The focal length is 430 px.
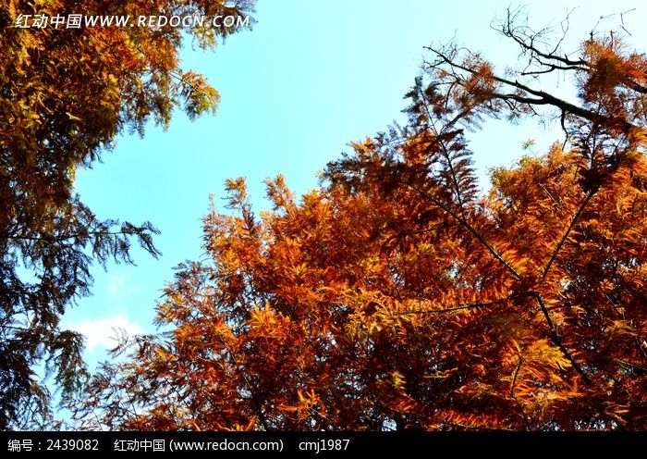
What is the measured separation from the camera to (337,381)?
496cm

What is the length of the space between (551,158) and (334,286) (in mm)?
4363

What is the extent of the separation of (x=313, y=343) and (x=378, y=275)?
4.34 feet

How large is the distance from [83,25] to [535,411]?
226 inches

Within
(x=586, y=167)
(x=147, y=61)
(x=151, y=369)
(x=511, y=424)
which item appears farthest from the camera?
(x=147, y=61)

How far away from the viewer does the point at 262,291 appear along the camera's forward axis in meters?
6.01

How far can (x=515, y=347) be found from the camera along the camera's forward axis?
2.99m

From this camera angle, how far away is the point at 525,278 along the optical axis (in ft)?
8.90

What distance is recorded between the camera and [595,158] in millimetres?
2566

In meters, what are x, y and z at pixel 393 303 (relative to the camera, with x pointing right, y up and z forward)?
(0.68, -0.71, 4.20)

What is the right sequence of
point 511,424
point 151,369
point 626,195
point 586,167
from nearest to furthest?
point 586,167 < point 511,424 < point 626,195 < point 151,369

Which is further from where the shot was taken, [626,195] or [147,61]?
[147,61]

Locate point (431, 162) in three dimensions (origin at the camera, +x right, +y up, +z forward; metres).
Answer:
(0.70, 0.44, 2.82)

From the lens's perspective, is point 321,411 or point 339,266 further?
point 339,266

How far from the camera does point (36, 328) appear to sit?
478 centimetres

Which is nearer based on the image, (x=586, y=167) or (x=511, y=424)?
(x=586, y=167)

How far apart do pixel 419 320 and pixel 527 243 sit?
117cm

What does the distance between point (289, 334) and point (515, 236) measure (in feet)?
8.03

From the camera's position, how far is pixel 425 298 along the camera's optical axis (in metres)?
5.34

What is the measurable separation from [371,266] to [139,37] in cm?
425

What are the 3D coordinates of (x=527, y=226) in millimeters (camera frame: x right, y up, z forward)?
(2158, 34, 4582)

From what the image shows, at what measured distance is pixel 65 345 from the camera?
4766 mm

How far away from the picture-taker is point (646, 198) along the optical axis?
12.9 feet
